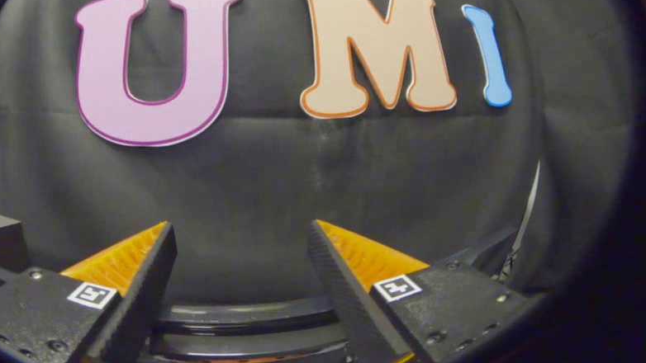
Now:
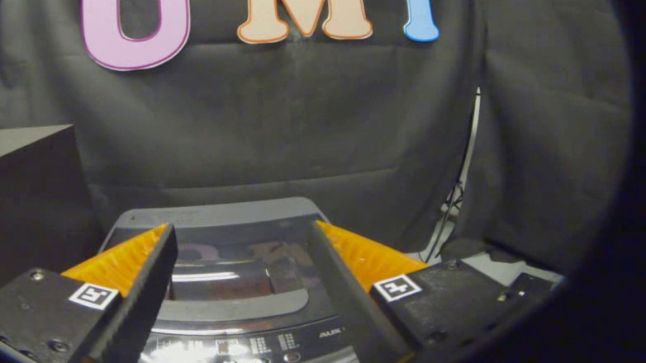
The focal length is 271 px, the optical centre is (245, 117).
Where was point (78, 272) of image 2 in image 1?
on the gripper
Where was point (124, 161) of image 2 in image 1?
hidden
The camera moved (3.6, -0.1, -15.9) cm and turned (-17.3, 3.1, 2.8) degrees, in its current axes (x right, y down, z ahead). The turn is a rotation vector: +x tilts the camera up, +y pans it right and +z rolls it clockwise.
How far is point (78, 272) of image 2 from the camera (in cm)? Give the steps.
In image 1: it moves with the camera, so can't triangulate
Estimated depth ≈ 7.3 cm
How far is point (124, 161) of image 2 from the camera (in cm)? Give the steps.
In image 1: hidden, so can't triangulate
Estimated depth ≈ 59.6 cm
